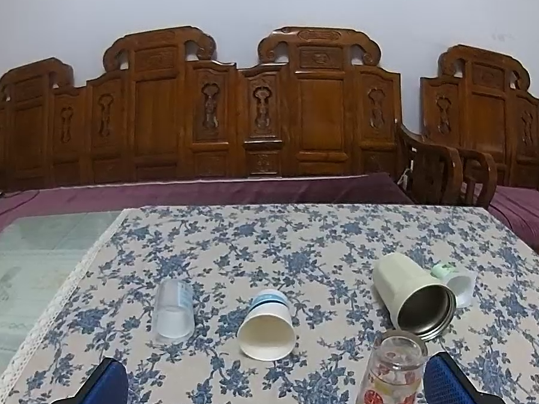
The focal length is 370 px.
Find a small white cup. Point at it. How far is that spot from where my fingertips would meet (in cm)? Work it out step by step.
Where the fingertips would meet: at (276, 350), depth ≈ 13.1 cm
Small white cup: at (266, 333), depth ≈ 43.9 cm
Ahead = object depth - fingertip depth = 43.9 - 13.1 = 30.8 cm
Right of the fingertips ≈ -1.3 cm
Down from the fingertips ≈ 6.0 cm
Straight-line distance = sqrt(ahead^2 + right^2 + down^2) = sqrt(30.8^2 + (-1.3)^2 + 6.0^2) = 31.4 cm
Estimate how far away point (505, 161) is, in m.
1.468
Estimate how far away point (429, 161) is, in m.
1.138
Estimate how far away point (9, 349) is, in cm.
43.9
